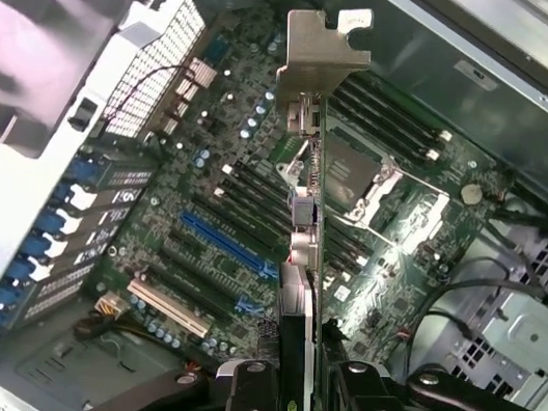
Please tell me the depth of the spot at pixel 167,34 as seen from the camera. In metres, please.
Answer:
0.28 m
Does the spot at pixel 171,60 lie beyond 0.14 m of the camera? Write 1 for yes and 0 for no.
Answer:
1
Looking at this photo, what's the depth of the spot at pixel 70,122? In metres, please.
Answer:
0.23 m
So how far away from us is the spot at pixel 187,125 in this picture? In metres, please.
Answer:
0.38 m
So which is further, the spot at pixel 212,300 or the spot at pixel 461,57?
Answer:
the spot at pixel 212,300
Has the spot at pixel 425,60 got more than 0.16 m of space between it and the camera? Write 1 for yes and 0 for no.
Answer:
1
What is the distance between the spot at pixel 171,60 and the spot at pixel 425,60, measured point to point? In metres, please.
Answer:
0.19 m
